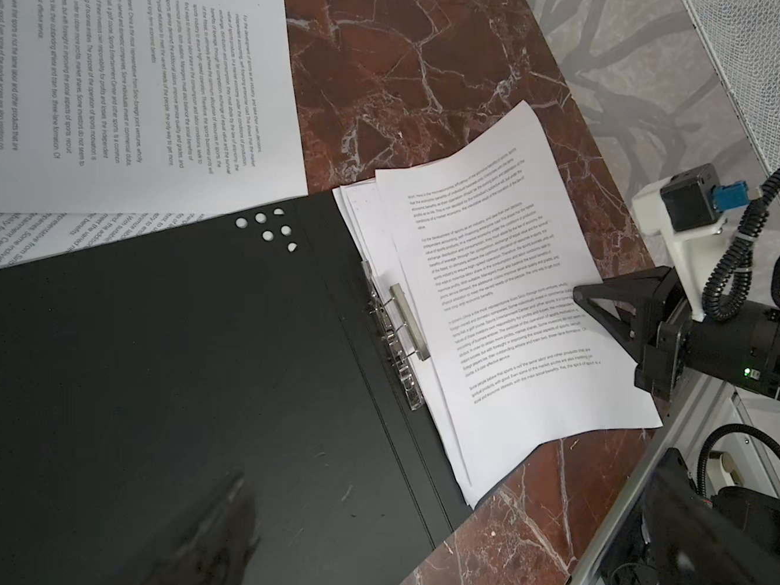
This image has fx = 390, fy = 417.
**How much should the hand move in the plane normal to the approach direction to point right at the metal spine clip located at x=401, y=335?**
Go 4.0 cm to the left and 12.6 cm down.

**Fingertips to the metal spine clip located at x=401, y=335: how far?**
That's about 27.3 cm.

